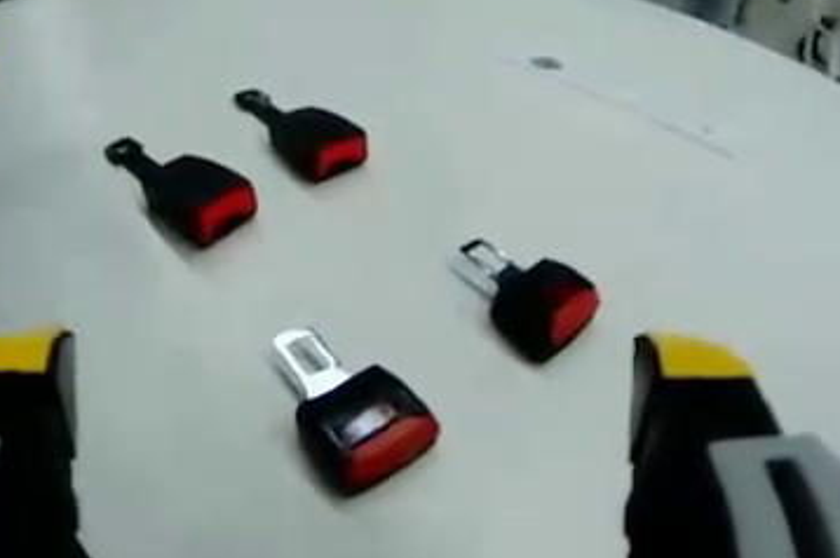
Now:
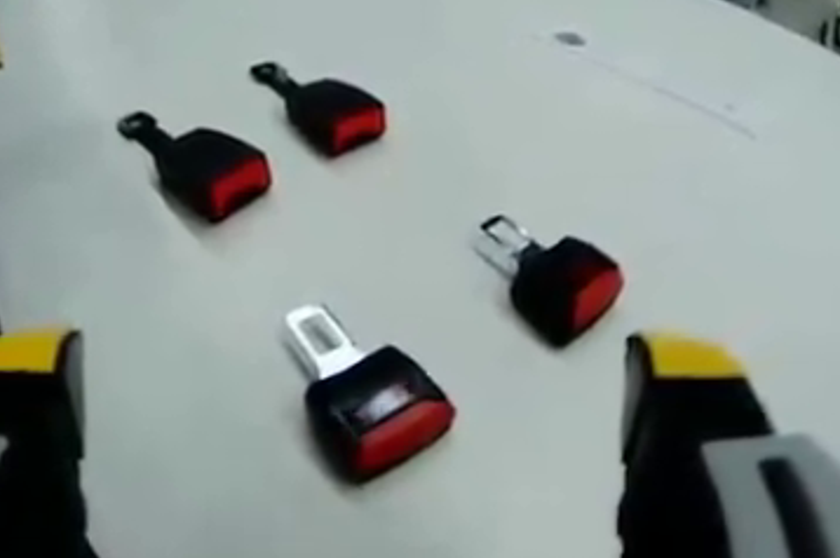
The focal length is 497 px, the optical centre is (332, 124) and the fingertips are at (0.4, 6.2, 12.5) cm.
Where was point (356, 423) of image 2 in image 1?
[345, 438]
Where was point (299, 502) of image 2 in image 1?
[289, 516]
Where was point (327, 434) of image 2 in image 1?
[317, 450]
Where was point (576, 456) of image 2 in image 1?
[557, 471]
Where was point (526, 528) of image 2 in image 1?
[512, 537]
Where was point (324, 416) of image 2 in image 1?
[315, 432]
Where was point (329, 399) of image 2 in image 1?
[319, 417]
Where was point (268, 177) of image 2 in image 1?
[254, 203]
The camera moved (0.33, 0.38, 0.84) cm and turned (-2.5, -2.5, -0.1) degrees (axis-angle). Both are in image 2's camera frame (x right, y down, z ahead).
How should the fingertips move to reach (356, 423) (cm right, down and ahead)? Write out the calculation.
Match in image 1: (345, 438)
Lens distortion: too large to triangulate
Depth: about 16.3 cm
Right of the camera: about 0.9 cm
Down from the camera: about 11.3 cm
Offset = (right, down, depth) - fingertips = (0.9, 11.3, 16.3) - (0.4, 6.2, 12.5) = (0.5, 5.1, 3.8) cm
Is that point where the fingertips would close? no
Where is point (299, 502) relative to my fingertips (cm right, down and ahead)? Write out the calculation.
Match in image 1: (289, 516)
Lens distortion: too large to triangulate
Depth: about 15.4 cm
Right of the camera: about -1.3 cm
Down from the camera: about 15.0 cm
Offset = (right, down, depth) - fingertips = (-1.3, 15.0, 15.4) - (0.4, 6.2, 12.5) = (-1.7, 8.8, 2.9) cm
Is that point where the fingertips would close? no
